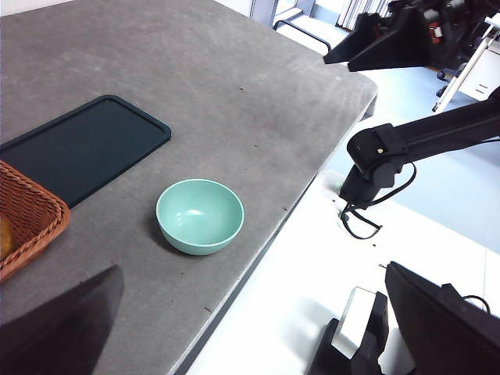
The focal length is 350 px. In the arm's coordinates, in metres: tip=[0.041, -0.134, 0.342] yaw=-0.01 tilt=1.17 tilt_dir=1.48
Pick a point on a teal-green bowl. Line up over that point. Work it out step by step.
Teal-green bowl: pixel (200, 215)
Where the gripper would land: below the picture
Gap right in the picture ~ -0.032 m
Gap up in the picture ~ 0.302 m
Picture right, in the arm's axes = (cos(yaw), sin(yaw)) = (cos(-0.01), sin(-0.01)) = (1.000, -0.010)
Picture up, in the arm's axes = (-sin(yaw), cos(yaw)) = (0.010, 1.000)
Move = gap right * picture right + gap up * picture up = -0.032 * (1.000, -0.010) + 0.302 * (0.010, 1.000) = (-0.029, 0.302) m
Goal = tip + move = (0.041, -0.134) + (-0.029, 0.302) = (0.012, 0.168) m
Distance to move = sqrt((-0.029)**2 + 0.302**2) = 0.303 m
Already lined up (within 0.02 m)? 0.303 >= 0.02, so no
